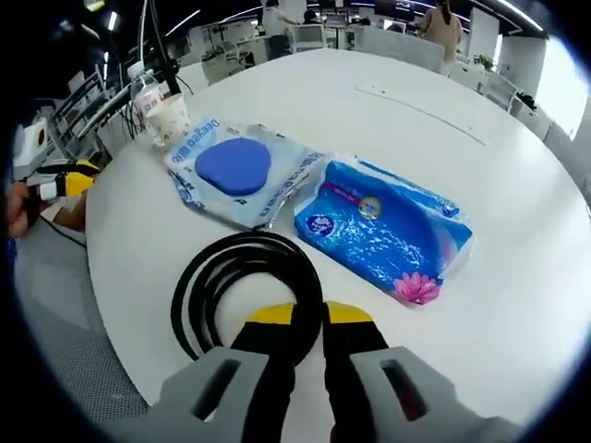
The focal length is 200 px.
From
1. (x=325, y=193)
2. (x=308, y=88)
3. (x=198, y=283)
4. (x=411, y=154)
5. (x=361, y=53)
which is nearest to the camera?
(x=198, y=283)

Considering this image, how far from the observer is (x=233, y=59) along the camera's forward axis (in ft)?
10.110

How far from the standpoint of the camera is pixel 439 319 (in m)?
0.106

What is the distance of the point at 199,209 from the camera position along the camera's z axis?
182 mm

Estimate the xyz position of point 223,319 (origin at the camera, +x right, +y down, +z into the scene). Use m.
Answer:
(-0.059, 0.077, 0.122)

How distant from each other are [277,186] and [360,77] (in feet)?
1.403

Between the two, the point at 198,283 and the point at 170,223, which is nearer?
the point at 198,283

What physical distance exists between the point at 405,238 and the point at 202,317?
0.168 m

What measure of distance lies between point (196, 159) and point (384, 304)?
0.840 ft

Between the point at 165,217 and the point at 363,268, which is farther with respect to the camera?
the point at 165,217

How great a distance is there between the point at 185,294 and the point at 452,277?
221 millimetres

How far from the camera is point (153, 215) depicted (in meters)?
0.185

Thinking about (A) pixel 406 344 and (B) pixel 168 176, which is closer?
(A) pixel 406 344

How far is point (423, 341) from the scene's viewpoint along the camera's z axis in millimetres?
100

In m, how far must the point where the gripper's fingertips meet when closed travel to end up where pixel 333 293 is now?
0.010

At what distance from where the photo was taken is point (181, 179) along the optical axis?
0.201 metres

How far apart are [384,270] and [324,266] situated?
45 mm

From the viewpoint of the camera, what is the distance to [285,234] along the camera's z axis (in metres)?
0.159

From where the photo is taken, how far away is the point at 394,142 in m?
0.221

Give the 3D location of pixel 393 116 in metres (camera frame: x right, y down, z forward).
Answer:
(0.145, -0.160, 0.262)

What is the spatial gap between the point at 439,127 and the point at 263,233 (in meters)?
0.321

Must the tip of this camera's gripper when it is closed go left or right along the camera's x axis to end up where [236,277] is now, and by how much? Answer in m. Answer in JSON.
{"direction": "left", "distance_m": 0.063}

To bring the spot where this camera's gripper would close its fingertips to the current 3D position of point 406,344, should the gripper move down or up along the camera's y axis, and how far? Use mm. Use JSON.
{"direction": "down", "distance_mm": 35}

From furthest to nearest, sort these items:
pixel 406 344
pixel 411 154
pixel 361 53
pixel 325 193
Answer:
pixel 361 53 > pixel 411 154 > pixel 325 193 > pixel 406 344

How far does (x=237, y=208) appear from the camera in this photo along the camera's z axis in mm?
169

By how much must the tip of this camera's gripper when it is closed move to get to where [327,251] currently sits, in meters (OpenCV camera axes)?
(0.006, -0.028, 0.019)

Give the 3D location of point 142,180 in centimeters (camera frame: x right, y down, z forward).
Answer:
(-25.8, -5.7, 22.9)
